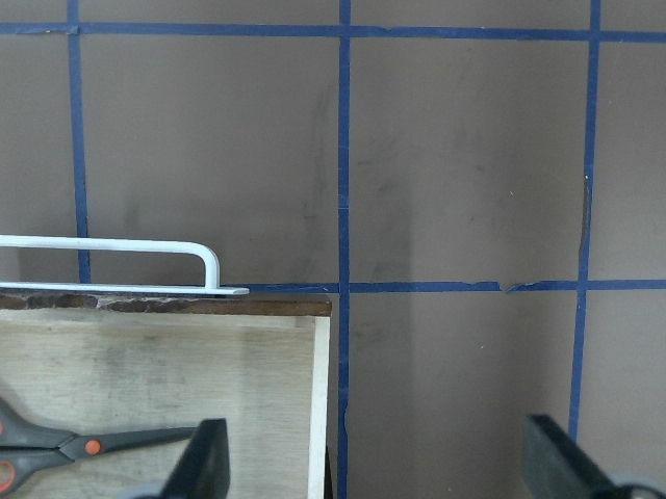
> To line the hand up with the scissors at 31,447, how far left or right, and how far up or down?
Left 22.7 cm, down 9.8 cm.
> Along the viewing direction, how far away is the scissors at 31,447?
33.8 cm.
